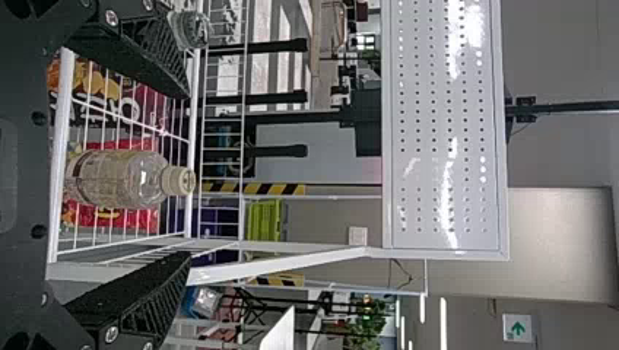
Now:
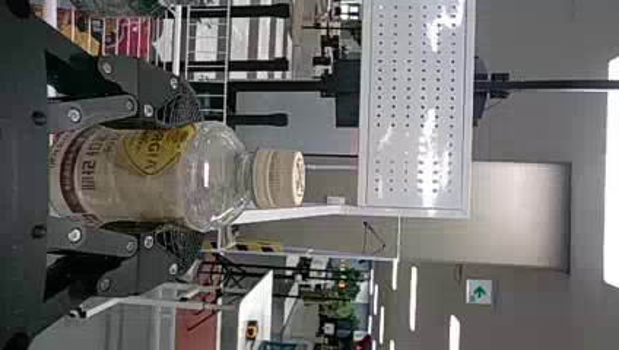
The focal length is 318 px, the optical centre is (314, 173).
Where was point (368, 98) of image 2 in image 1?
[390, 131]
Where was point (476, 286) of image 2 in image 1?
[514, 322]
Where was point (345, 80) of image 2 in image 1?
[363, 110]
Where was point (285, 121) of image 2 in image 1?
[305, 152]
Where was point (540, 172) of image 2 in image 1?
[577, 198]
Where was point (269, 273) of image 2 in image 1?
[290, 309]
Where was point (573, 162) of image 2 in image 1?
[613, 186]
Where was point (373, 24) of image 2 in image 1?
[392, 55]
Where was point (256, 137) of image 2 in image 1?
[276, 169]
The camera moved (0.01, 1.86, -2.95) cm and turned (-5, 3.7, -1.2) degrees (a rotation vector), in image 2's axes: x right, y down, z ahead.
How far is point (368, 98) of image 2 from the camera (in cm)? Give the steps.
Match in image 1: (390, 131)
Lens distortion: small
Corrected for the turn = (390, 131) rotated by (5, -3.7, 1.2) degrees = (371, 105)
Disparity in y = 105 - 98 = 7 px, too small to triangulate
Estimated depth ≈ 55.0 cm
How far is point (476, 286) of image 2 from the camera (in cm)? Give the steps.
Match in image 1: (514, 322)
Lens distortion: small
Corrected for the turn = (514, 322) rotated by (5, -3.7, 1.2) degrees = (477, 288)
Disparity in y = 288 - 286 = 2 px, too small to triangulate
Estimated depth ≈ 289.1 cm
